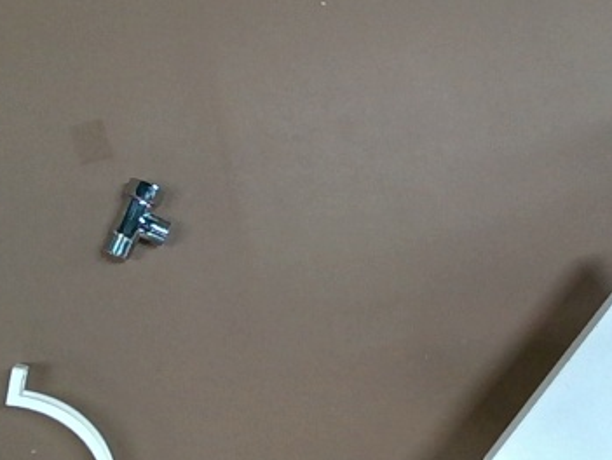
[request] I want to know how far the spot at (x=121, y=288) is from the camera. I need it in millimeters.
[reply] 501
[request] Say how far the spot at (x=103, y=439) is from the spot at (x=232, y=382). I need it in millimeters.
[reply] 100
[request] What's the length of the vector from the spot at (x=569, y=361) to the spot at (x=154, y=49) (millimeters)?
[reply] 392
